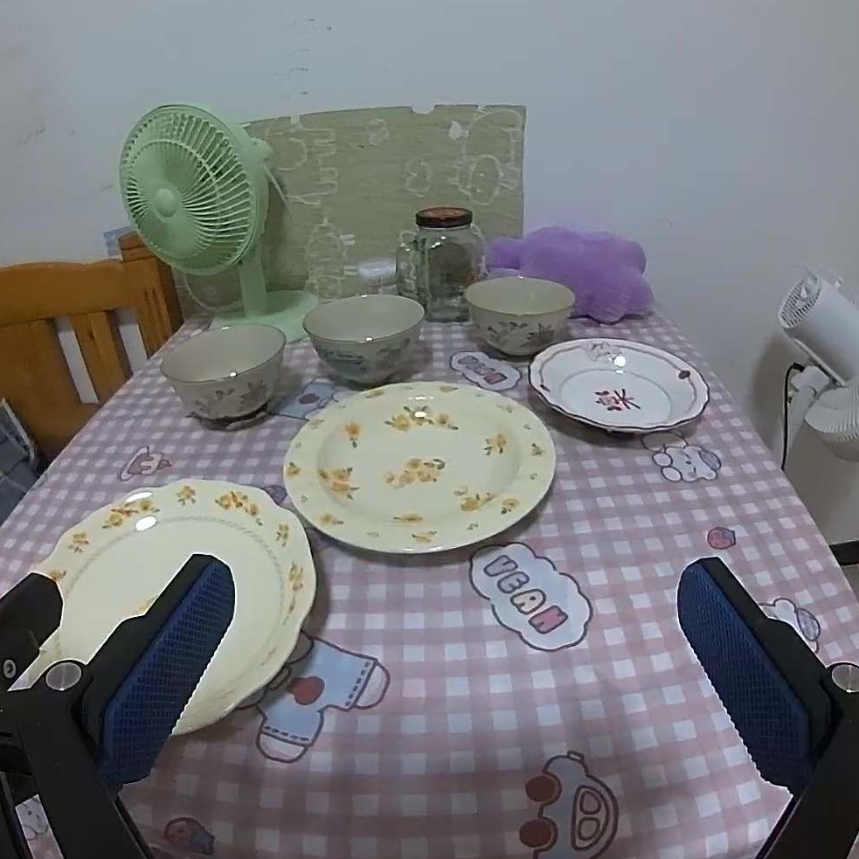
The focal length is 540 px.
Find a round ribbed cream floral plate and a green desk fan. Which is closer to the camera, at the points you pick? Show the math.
Round ribbed cream floral plate: pixel (398, 469), depth ≈ 42.9 cm
Green desk fan: pixel (194, 181), depth ≈ 49.0 cm
Comparison: 42.9 < 49.0
Closer: round ribbed cream floral plate
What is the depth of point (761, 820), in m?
0.18
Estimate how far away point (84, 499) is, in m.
0.40
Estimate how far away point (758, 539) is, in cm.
34.9
